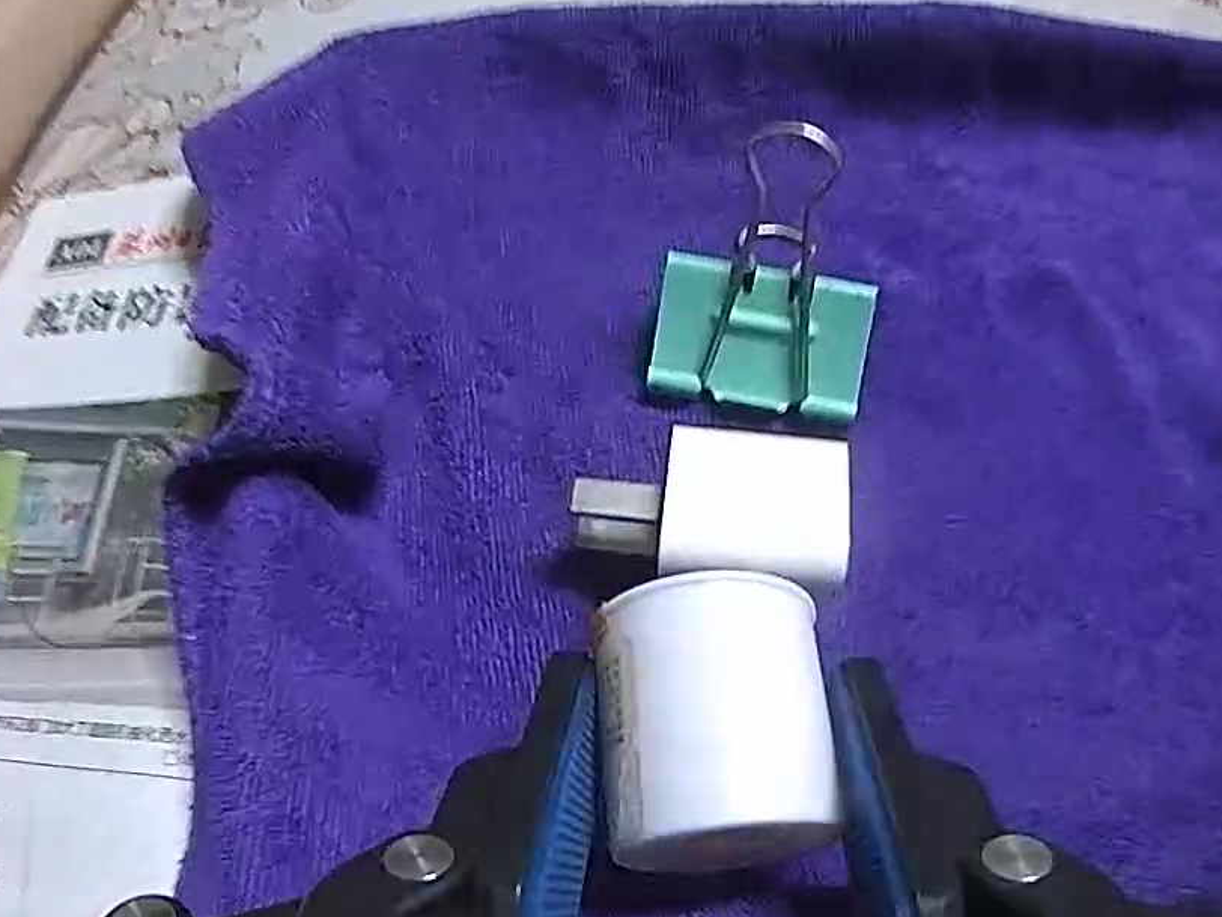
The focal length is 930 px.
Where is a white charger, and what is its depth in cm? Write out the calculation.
Location: (759, 511)
Opposite edges: (571, 490), (850, 520)
Size in the image = sqrt((850 - 571)^2 + (520 - 490)^2) = 281 px
Actual size: about 4.4 cm
Depth = focal length * actual size / size in the image = 930 * 4.4 / 281 = 14.6 cm
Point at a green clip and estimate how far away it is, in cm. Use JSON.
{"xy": [762, 345], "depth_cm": 17.7}
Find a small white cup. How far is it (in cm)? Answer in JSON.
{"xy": [717, 714], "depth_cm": 10.1}
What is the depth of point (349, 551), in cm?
14.5
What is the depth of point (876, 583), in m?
0.163
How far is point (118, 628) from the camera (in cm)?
14.8
